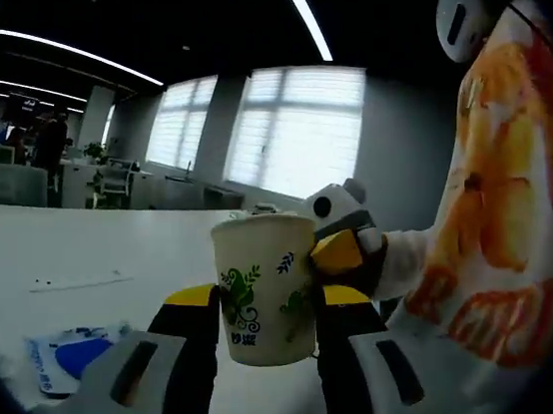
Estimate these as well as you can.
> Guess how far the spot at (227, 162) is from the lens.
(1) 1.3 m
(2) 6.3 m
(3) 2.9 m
3
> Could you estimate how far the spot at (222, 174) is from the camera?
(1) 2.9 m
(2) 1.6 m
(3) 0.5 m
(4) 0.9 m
1
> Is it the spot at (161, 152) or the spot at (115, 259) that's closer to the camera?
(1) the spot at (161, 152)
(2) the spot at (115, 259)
2
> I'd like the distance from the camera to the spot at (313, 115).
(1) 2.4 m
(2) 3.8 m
1
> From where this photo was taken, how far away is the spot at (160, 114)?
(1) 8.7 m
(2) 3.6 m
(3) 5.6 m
2
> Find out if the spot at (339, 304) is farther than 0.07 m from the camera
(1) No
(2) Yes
2
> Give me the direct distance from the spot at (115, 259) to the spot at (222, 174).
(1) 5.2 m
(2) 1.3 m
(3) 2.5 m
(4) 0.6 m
3
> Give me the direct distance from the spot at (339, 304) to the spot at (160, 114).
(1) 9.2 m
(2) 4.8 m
2
